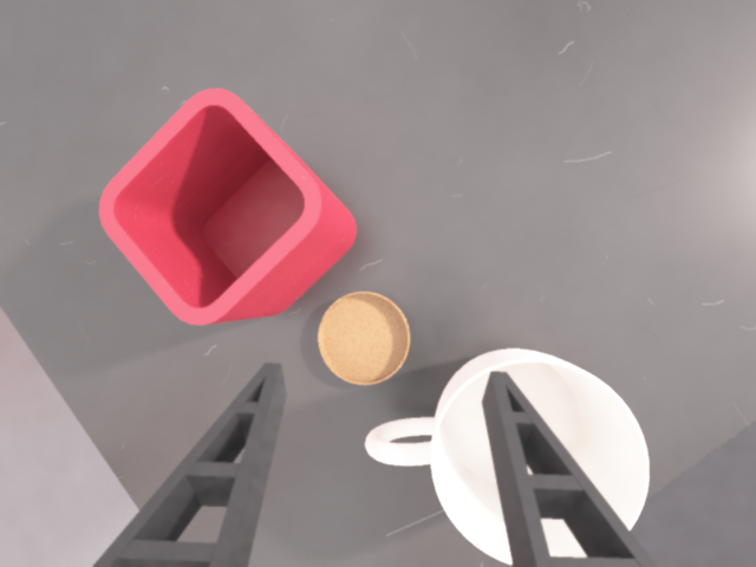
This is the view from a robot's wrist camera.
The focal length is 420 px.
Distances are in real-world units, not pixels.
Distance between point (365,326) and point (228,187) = 0.129 m
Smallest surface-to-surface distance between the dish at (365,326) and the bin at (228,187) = 0.021 m
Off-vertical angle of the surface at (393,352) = 90°
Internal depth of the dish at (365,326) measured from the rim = 0.007 m
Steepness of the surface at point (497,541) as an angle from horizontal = 89°
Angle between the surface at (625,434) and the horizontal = 89°
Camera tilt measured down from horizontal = 82°
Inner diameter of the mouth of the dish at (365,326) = 0.057 m
